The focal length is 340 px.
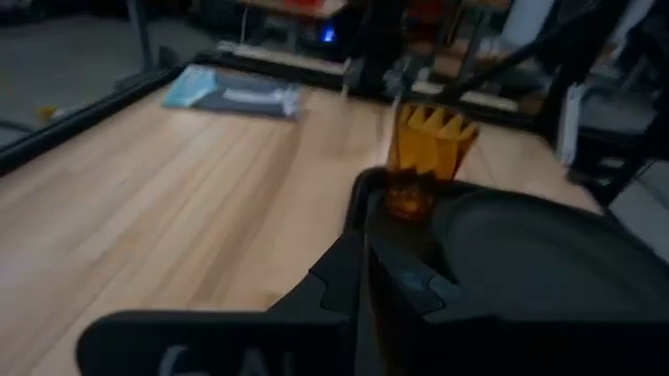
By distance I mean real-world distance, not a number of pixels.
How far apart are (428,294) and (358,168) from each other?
1.365ft

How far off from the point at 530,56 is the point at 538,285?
0.498 meters

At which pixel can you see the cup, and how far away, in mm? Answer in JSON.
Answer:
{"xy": [428, 157], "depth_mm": 354}

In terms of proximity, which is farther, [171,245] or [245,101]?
[245,101]

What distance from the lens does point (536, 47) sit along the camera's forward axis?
65.4 cm

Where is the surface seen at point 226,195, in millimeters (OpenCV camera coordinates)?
(-126, 5, 383)

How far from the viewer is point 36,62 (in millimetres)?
2707

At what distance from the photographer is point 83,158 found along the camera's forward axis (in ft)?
1.284

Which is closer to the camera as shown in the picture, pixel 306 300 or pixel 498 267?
pixel 306 300

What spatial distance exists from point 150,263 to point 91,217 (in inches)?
3.42

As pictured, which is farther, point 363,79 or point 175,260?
point 363,79

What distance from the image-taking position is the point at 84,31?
11.490 feet

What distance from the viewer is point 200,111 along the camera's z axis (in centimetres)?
54.0

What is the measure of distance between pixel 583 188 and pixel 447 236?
0.339 metres

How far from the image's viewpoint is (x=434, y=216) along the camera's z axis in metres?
0.406

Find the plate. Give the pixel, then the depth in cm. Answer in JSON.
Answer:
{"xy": [533, 251], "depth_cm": 39.9}

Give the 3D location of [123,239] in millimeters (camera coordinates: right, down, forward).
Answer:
(-196, 44, 308)

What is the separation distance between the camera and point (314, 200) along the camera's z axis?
405mm

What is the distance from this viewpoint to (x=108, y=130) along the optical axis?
45.1cm
